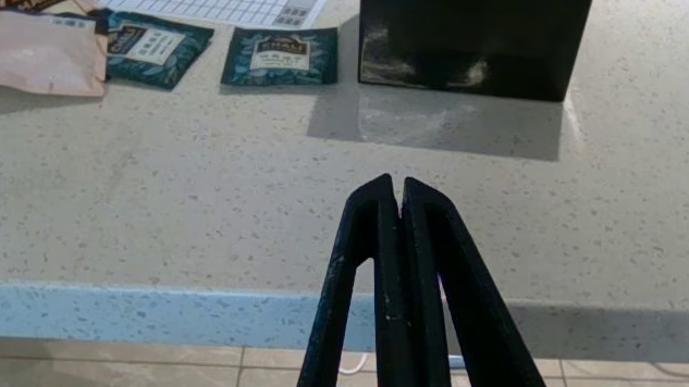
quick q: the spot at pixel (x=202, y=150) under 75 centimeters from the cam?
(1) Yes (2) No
1
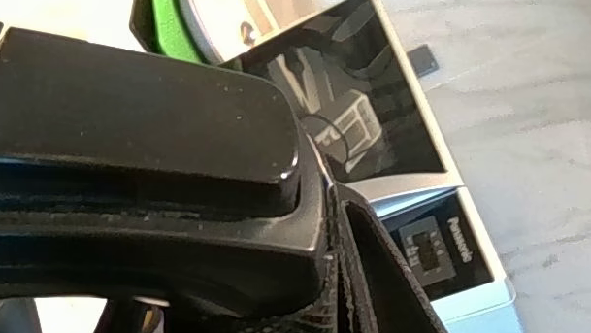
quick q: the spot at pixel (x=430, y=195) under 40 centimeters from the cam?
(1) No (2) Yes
1
